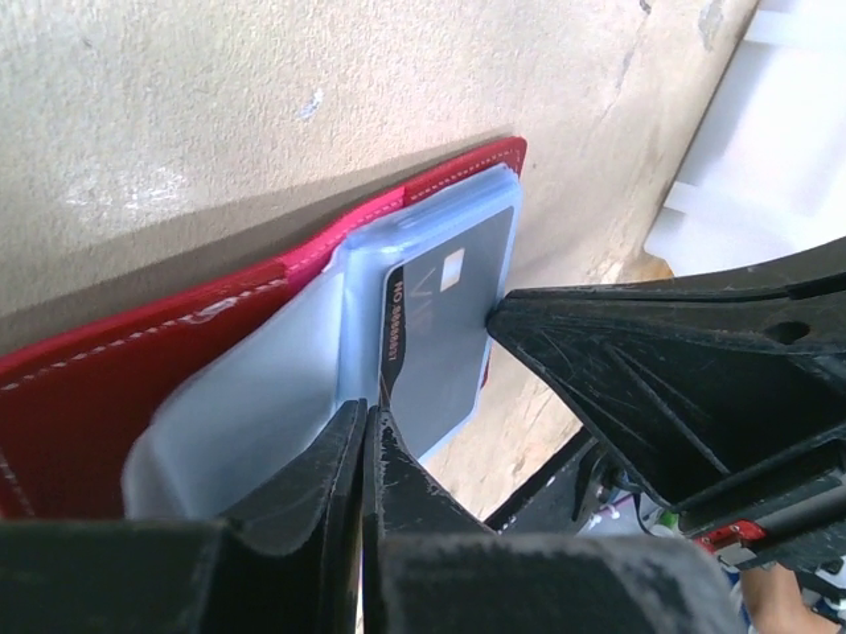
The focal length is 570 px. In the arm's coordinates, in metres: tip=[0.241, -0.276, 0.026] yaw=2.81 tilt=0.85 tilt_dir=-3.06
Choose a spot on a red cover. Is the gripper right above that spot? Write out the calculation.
Red cover: pixel (93, 396)
Where the gripper would land: (318, 383)
Gap right in the picture ≈ -0.056 m
Gap up in the picture ≈ 0.031 m, after correcting for the viewing angle (in raw pixels, the point is below the landing spot)
Picture right, in the arm's axes = (cos(yaw), sin(yaw)) = (cos(2.81), sin(2.81)) = (-0.946, 0.326)
Picture up, in the arm's axes = (-sin(yaw), cos(yaw)) = (-0.326, -0.946)
Move = gap right · picture right + gap up · picture up = -0.056 · (-0.946, 0.326) + 0.031 · (-0.326, -0.946) = (0.043, -0.048) m
Goal = tip + move = (0.241, -0.276) + (0.043, -0.048) = (0.284, -0.324) m
Length of the move = √(0.043² + (-0.048)²) = 0.064 m
Lined up (within 0.02 m)? 0.064 ≥ 0.02, so no
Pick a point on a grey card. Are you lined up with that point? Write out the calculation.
Grey card: pixel (450, 330)
Where the gripper would land: (318, 383)
Gap right in the picture ≈ 0.037 m
Gap up in the picture ≈ 0.009 m
Picture right, in the arm's axes = (cos(yaw), sin(yaw)) = (cos(2.81), sin(2.81)) = (-0.946, 0.326)
Picture up, in the arm's axes = (-sin(yaw), cos(yaw)) = (-0.326, -0.946)
Move = gap right · picture right + gap up · picture up = 0.037 · (-0.946, 0.326) + 0.009 · (-0.326, -0.946) = (-0.038, 0.004) m
Goal = tip + move = (0.241, -0.276) + (-0.038, 0.004) = (0.203, -0.272) m
Length of the move = √((-0.038)² + 0.004²) = 0.038 m
Lined up (within 0.02 m)? 0.038 ≥ 0.02, so no
